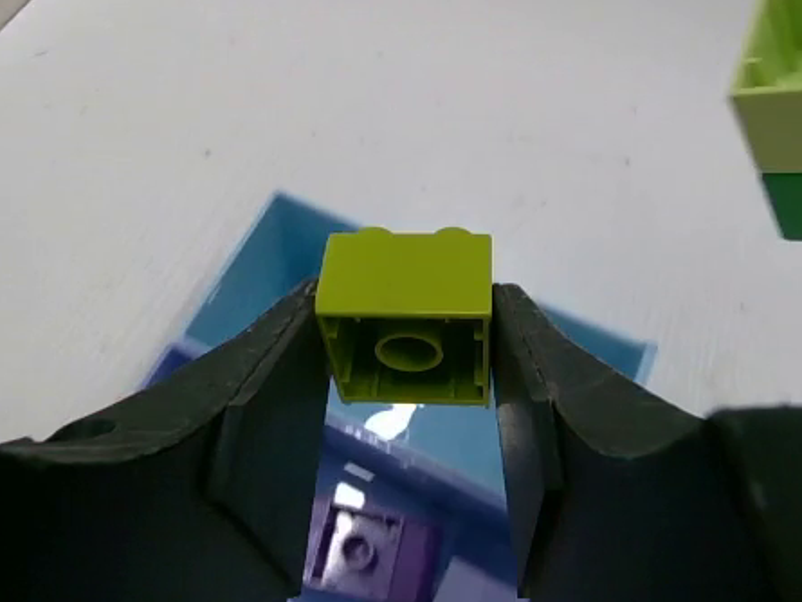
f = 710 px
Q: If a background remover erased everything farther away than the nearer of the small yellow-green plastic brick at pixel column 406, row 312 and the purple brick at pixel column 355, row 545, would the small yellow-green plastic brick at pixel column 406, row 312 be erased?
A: no
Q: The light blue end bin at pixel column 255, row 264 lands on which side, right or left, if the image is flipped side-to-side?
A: right
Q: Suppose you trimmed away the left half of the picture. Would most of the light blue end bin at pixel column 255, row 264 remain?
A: no
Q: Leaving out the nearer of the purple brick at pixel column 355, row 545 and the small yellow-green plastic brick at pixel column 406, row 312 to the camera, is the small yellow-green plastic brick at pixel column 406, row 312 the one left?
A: no
